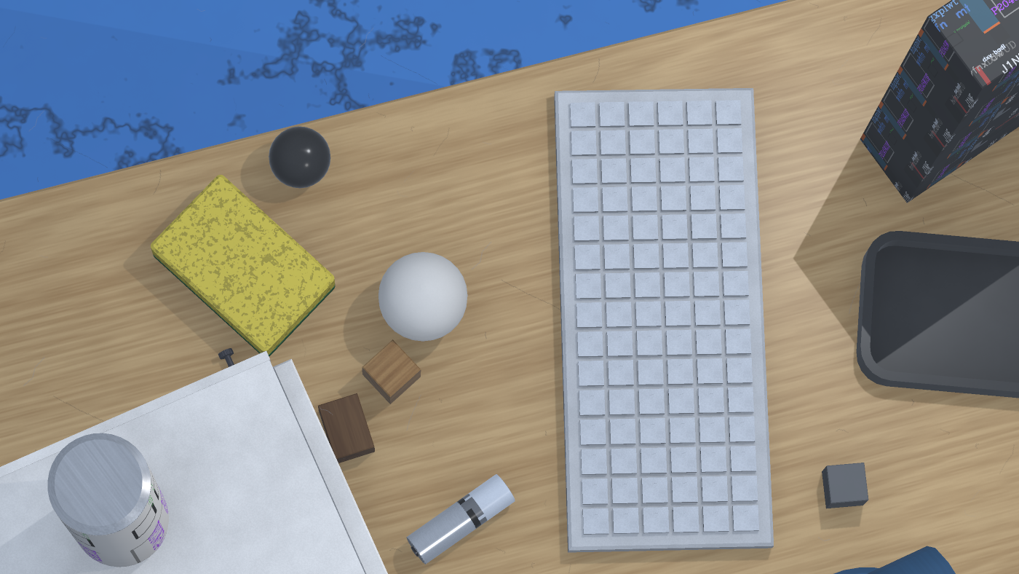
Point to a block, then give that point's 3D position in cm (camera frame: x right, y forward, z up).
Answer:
(346, 427), at (-10.3, 194.3, -8.9)

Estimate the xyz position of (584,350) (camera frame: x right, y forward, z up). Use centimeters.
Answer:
(4.8, 196.2, -4.1)

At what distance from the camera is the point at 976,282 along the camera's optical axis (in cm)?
199.5

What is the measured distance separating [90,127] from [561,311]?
97.8 centimetres

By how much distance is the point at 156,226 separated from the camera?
1.987m

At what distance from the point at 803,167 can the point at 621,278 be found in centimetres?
14.6

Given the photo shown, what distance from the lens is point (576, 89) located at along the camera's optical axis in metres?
2.017

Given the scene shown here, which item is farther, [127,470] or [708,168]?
[708,168]

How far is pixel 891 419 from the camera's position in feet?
6.484

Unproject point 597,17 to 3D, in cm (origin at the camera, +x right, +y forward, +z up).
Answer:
(8.3, 288.0, 25.3)

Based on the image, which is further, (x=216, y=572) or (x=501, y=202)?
(x=501, y=202)

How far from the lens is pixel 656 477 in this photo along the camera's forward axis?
1.949 m

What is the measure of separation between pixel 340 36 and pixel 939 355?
1.024 m

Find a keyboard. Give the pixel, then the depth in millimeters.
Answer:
(661, 320), 1971 millimeters

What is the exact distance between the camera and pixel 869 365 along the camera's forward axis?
1964mm

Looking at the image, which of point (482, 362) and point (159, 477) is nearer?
point (159, 477)

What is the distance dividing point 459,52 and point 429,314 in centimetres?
96.9

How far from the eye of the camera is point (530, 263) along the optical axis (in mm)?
1991

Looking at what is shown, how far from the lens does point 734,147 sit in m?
1.995
